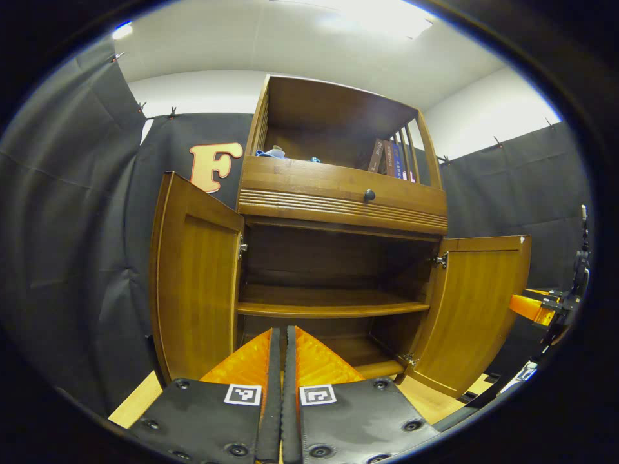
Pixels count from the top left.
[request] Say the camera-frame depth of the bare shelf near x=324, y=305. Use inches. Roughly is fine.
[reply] 20
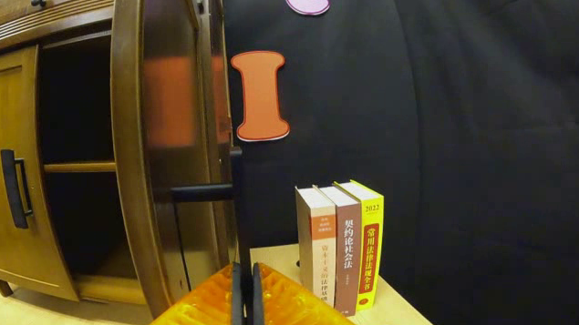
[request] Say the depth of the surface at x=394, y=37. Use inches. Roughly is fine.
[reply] 40
